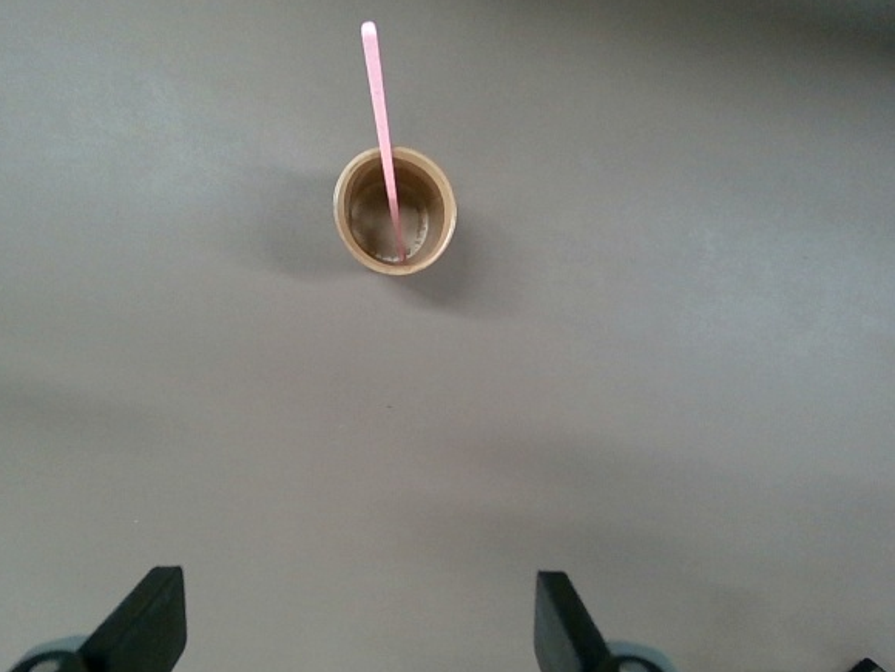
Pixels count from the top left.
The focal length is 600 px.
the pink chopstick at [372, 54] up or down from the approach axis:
up
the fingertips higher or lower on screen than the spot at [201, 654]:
higher
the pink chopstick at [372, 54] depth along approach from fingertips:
0.160 meters
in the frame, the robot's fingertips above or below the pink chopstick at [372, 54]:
below
